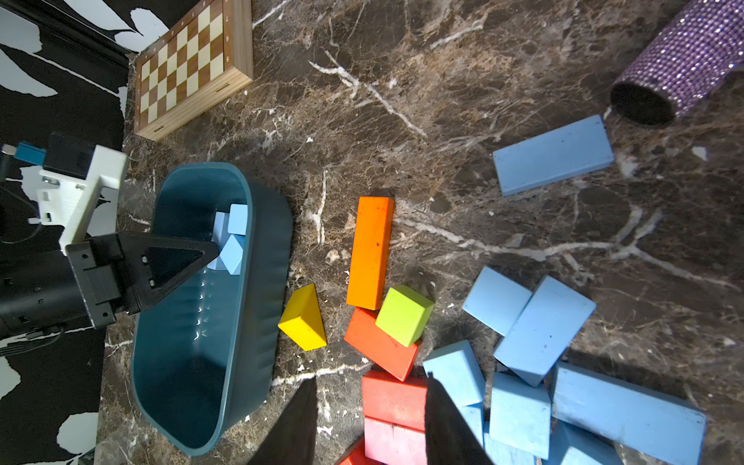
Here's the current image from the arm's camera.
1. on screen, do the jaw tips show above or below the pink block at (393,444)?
above
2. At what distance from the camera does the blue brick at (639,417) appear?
~139 mm
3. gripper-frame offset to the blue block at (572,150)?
right: 127 mm, up: 61 mm, forward: 108 mm
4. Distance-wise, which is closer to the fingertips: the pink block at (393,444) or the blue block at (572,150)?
the pink block
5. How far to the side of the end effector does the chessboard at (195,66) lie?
left: 232 mm
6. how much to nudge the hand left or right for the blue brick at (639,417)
right: 145 mm
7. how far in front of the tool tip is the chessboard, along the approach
~338 mm
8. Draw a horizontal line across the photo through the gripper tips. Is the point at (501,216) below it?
no
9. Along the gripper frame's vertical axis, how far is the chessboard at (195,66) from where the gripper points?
up: 124 mm
